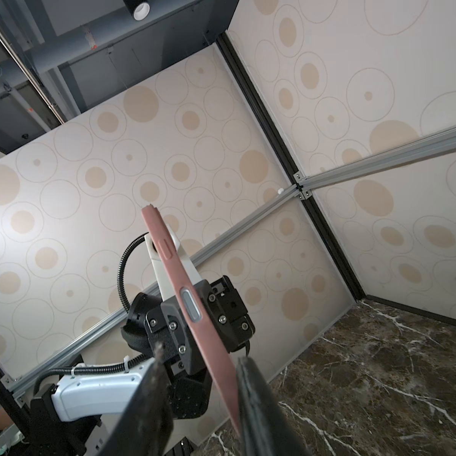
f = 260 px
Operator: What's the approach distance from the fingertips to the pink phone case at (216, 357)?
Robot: The approach depth from the fingertips to the pink phone case at (216, 357) is about 15 millimeters.
